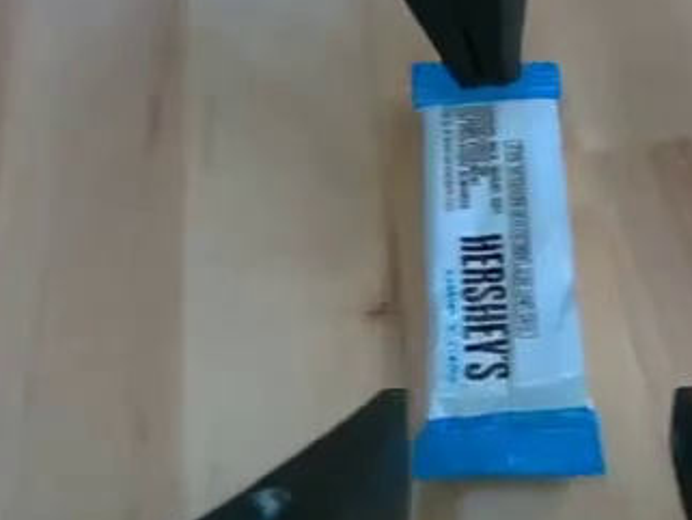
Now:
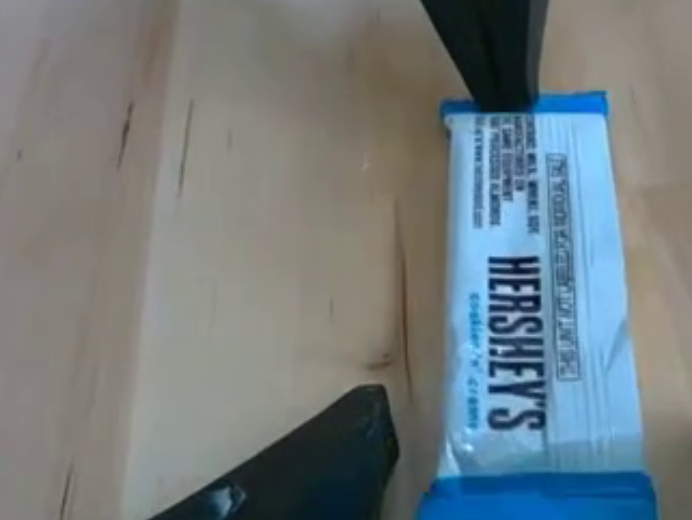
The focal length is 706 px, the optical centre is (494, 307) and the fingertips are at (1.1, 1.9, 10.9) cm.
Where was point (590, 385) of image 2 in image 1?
[545, 340]
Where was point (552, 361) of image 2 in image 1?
[514, 322]
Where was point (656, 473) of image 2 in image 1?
[598, 403]
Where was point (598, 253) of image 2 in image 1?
[550, 226]
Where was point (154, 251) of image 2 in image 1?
[193, 235]
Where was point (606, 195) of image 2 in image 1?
[557, 173]
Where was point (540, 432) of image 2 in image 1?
[505, 380]
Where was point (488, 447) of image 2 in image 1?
[466, 394]
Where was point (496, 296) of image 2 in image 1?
[468, 271]
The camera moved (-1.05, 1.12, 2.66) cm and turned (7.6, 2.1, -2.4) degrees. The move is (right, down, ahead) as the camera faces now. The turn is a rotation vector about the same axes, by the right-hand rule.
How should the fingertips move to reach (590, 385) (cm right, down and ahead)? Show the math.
Match in image 1: (545, 340)
Lens distortion: small
Without the rotation = (545, 340) rotated by (-7.6, -2.1, 2.4) degrees = (516, 436)
Shift in x = 516 - 590 = -74 px
Pixels from centre = 516 - 494 = 22 px
Depth = (focal length · move right - pixels from centre · move ahead) / shift = (706 · (-1.05) - 22 · 2.66) / (-74) = (-741.3 - 58.52) / (-74) = -799.82 / (-74) = 10.8 cm
Right of the camera = (x - centre x) · depth / focal length = (590 - 494) · 10.8 / 706 = 1.5 cm
Down from the camera = (y - centre y) · depth / focal length = (385 - 307) · 10.8 / 706 = 1.2 cm
From the fingertips = (right, down, depth) - fingertips = (1.5, 1.2, 10.8) - (1.1, 1.9, 10.9) = (0.4, -0.7, -0.1) cm
Between the fingers? yes
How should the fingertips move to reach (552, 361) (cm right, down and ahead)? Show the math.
Match in image 1: (514, 322)
Lens distortion: small
Without the rotation = (514, 322) rotated by (-7.6, -2.1, 2.4) degrees = (486, 417)
Shift in x = 486 - 552 = -66 px
Pixels from centre = 486 - 494 = -8 px
Depth = (focal length · move right - pixels from centre · move ahead) / shift = (706 · (-1.05) - (-8) · 2.66) / (-66) = (-741.3 - (-21.28)) / (-66) = -720.02 / (-66) = 10.9 cm
Right of the camera = (x - centre x) · depth / focal length = (552 - 494) · 10.9 / 706 = 0.9 cm
Down from the camera = (y - centre y) · depth / focal length = (361 - 307) · 10.9 / 706 = 0.8 cm
From the fingertips = (right, down, depth) - fingertips = (0.9, 0.8, 10.9) - (1.1, 1.9, 10.9) = (-0.2, -1.1, 0.0) cm
Between the fingers? yes
